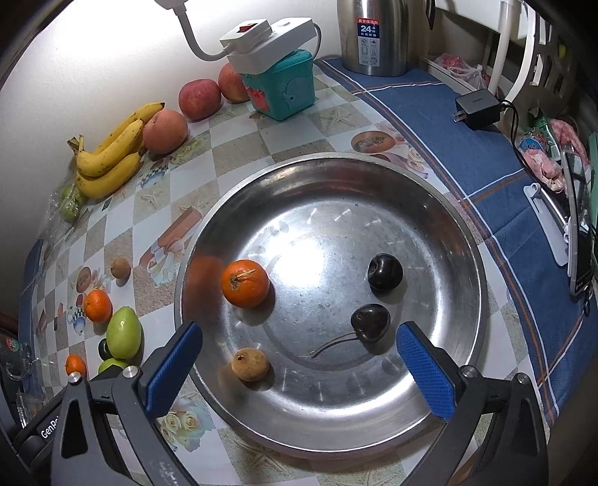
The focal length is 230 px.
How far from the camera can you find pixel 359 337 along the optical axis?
0.523 ft

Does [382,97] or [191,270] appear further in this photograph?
[382,97]

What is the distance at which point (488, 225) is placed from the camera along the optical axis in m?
0.169

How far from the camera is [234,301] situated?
160 mm

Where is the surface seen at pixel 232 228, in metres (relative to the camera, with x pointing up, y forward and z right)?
(0.025, 0.192, -0.057)

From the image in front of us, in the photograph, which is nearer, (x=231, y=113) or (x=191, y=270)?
(x=191, y=270)

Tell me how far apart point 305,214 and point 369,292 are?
0.088m

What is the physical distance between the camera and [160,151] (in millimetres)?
271

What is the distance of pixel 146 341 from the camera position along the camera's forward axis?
18.4 cm

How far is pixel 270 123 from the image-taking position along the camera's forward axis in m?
0.266

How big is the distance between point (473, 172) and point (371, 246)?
0.548 ft

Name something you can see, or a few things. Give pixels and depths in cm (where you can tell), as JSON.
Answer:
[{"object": "teal box", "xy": [283, 87], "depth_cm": 21.9}, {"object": "steel kettle", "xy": [378, 33]}, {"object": "charger", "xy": [478, 108]}, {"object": "steel tray", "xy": [380, 392], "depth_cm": 13.9}, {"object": "small brown fruit", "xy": [249, 363], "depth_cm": 14.3}, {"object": "stemmed dark cherry", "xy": [369, 321], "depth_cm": 14.3}]

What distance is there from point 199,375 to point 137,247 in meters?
0.182

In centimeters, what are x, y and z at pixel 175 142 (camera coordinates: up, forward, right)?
(16.9, 27.1, -17.9)

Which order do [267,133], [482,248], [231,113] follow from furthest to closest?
[231,113]
[267,133]
[482,248]

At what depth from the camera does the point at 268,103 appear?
9.44 inches

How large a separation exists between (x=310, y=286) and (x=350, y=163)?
11.0cm

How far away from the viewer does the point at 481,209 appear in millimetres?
176
